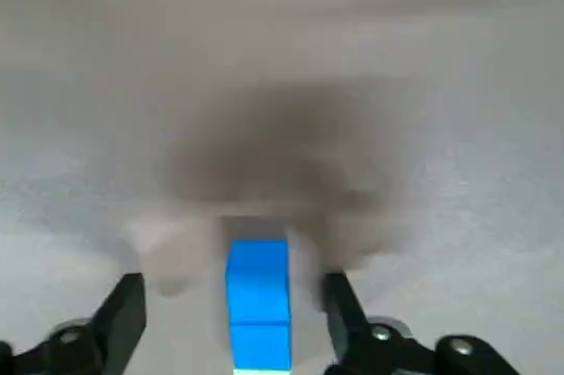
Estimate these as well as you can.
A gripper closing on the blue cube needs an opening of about 1.8 centimetres.
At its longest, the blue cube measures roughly 2.7 centimetres.
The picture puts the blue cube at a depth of 12.0 centimetres.
